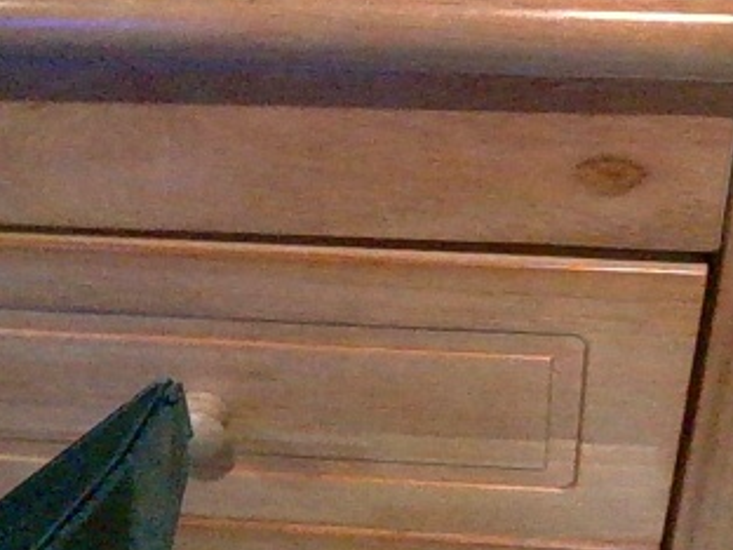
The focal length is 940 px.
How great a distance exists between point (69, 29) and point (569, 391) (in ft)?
0.710

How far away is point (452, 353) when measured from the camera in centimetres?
35.6

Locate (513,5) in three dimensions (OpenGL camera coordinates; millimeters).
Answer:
(42, 77, -261)

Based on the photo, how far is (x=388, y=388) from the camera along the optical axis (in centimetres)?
37.1

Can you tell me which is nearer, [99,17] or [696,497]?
[99,17]

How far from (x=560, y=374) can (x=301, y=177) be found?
0.407ft

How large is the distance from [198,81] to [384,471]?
182 mm

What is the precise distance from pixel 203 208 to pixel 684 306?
0.174 meters

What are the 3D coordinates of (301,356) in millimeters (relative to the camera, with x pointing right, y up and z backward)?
(-24, -31, -367)

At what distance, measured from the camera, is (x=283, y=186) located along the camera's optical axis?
32.2cm

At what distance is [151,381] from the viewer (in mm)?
386

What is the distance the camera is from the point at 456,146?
0.303 meters

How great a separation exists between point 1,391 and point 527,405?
212 millimetres

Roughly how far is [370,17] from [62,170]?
0.420ft

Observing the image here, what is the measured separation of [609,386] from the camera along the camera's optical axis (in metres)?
0.353

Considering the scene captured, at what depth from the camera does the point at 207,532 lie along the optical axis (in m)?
0.439

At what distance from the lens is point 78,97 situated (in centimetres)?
31.3

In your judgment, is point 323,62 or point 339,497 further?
point 339,497

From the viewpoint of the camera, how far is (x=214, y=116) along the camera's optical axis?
0.309m

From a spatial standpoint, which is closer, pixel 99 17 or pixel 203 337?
pixel 99 17

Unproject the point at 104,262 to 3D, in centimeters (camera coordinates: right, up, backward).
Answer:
(-9.4, 0.5, -35.5)
